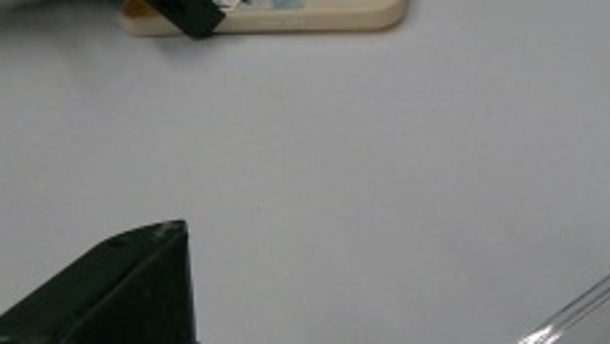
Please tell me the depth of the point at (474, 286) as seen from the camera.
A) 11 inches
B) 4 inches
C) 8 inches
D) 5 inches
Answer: C) 8 inches
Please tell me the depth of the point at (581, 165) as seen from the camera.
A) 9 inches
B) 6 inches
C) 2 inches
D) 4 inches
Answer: A) 9 inches
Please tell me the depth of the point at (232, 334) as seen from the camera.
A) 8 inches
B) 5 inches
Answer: A) 8 inches
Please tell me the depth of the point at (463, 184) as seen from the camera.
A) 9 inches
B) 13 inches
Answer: A) 9 inches
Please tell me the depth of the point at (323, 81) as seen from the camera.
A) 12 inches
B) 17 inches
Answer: A) 12 inches
